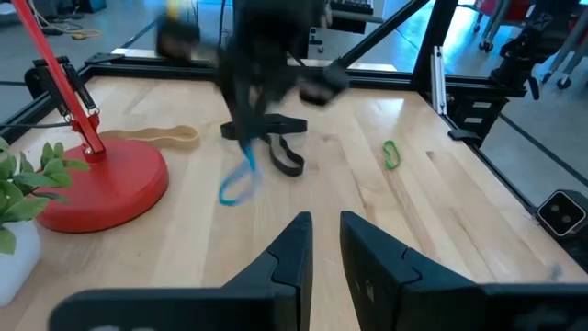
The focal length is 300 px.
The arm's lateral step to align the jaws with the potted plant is 8.0 inches to the left.
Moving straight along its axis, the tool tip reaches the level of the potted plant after 3.5 inches.
